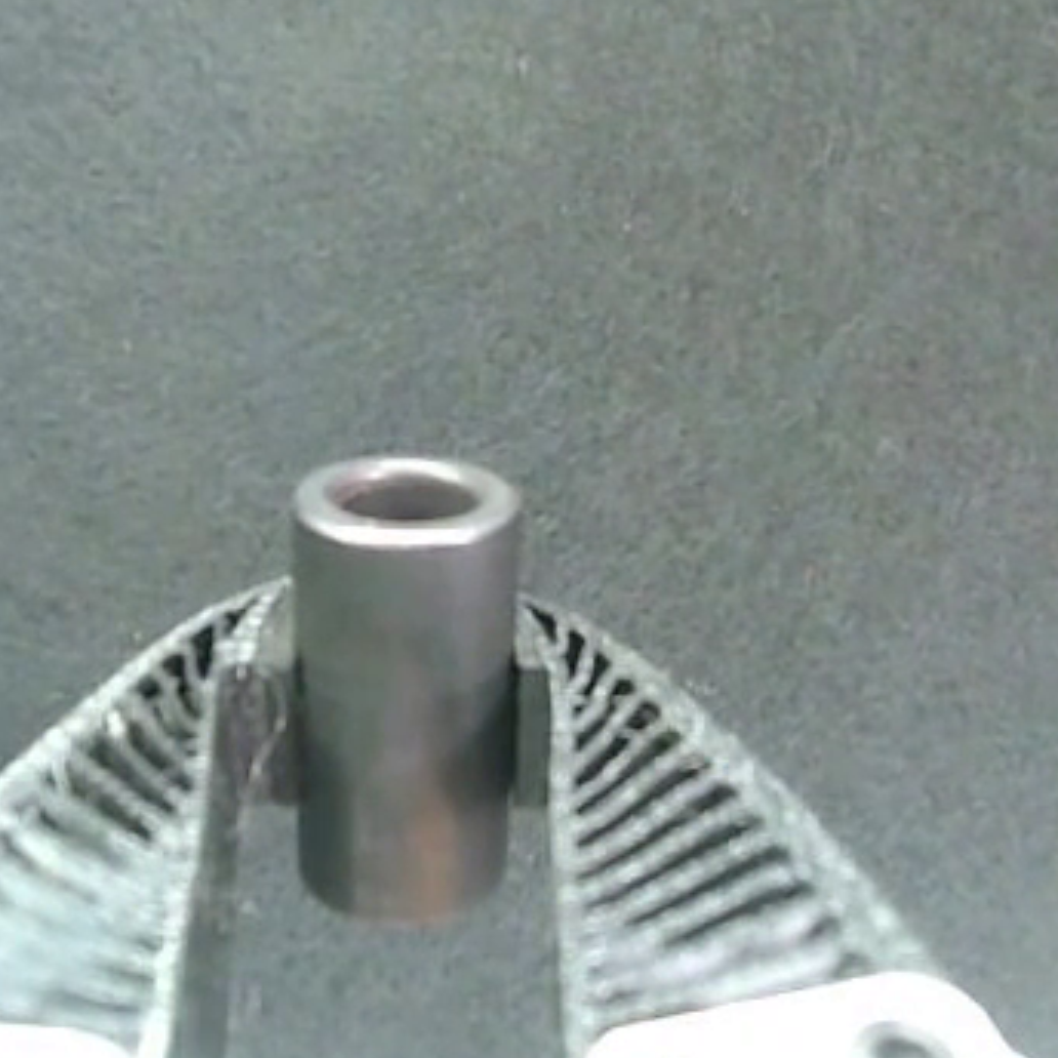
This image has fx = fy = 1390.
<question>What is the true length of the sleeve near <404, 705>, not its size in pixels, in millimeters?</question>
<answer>close to 40 mm</answer>
